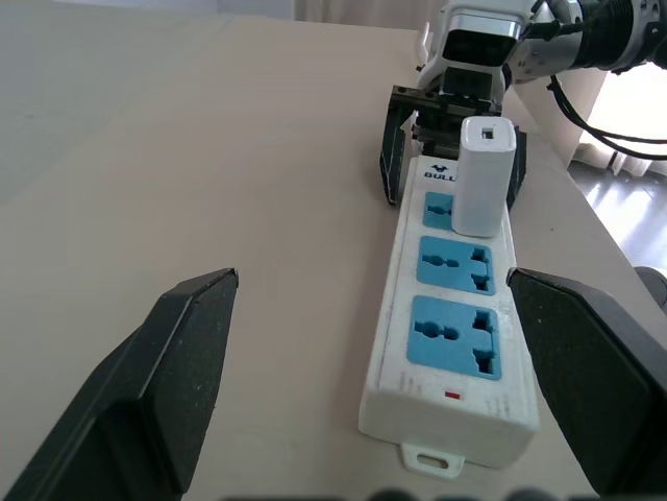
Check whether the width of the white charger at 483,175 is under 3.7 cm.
Yes
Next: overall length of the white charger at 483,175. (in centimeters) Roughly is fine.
Approximately 6 cm
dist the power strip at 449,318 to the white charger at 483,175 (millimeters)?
Approximately 66 mm
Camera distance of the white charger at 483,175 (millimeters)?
Approximately 180 mm
